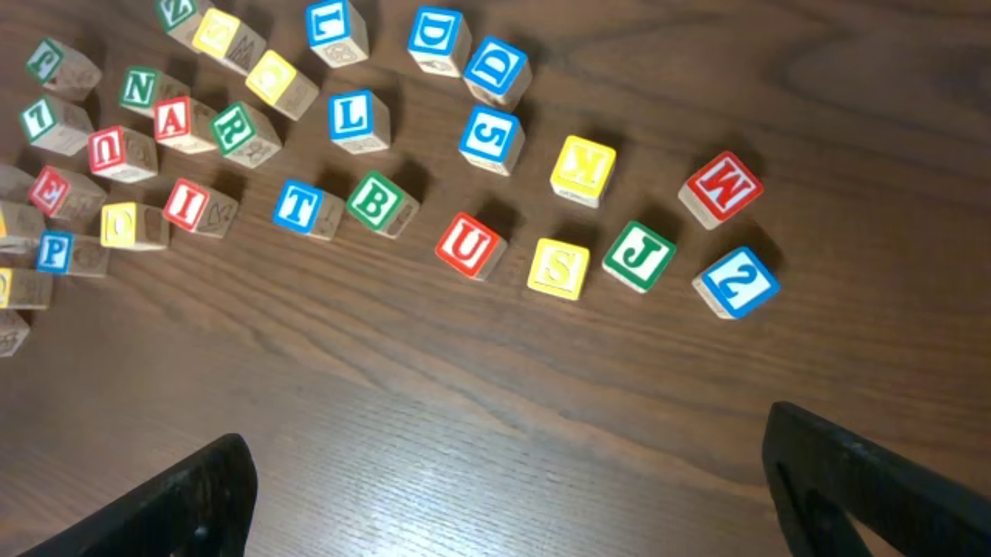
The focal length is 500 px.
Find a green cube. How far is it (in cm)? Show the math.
Position in the image: (641, 252)
Opposite edges: (623, 280), (654, 233)
Size in the image = √((654 - 623)² + (280 - 233)²) = 56 px
Real size ≈ 3.2 cm
Depth = focal length · real size / size in the image = 500 · 3.2 / 56 = 28.6 cm
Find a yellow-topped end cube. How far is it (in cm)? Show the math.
Position in the image: (559, 269)
Opposite edges: (532, 262), (584, 275)
Size in the image = √((584 - 532)² + (275 - 262)²) = 54 px
Real size ≈ 3.0 cm
Depth = focal length · real size / size in the image = 500 · 3.0 / 54 = 27.8 cm
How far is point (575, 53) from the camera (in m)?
0.326
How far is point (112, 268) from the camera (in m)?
0.391
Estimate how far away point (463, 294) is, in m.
0.330
